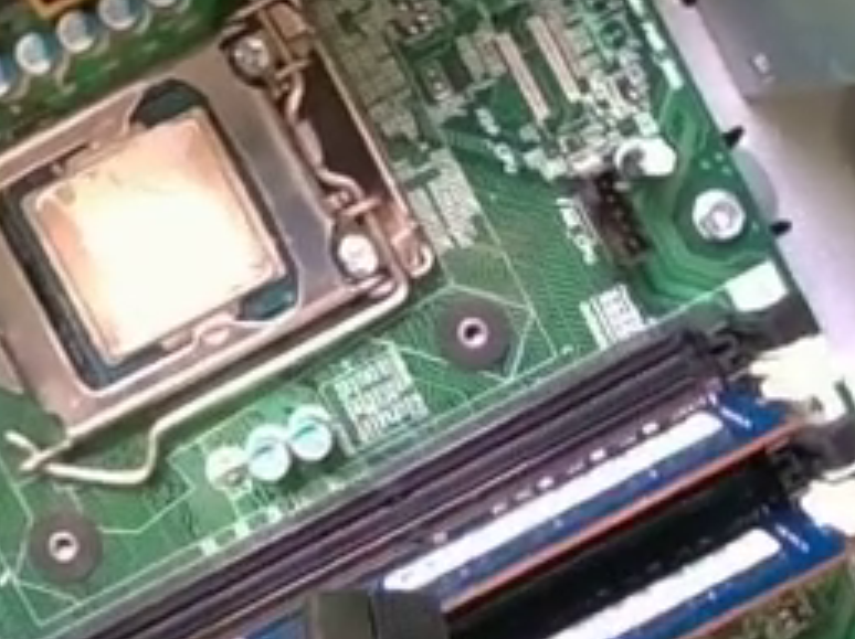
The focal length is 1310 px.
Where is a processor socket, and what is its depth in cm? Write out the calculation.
Pixel: (207, 226)
Edges: (88, 108), (250, 381)
Size in pixels = √((250 − 88)² + (381 − 108)²) = 317 px
Real size ≈ 5.0 cm
Distance from the camera = focal length × real size / size in pixels = 1310 × 5.0 / 317 = 20.7 cm
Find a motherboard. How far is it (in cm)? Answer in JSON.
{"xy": [74, 173], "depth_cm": 20.6}
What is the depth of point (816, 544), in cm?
18.5
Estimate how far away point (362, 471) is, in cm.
21.3
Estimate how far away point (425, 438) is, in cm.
21.2
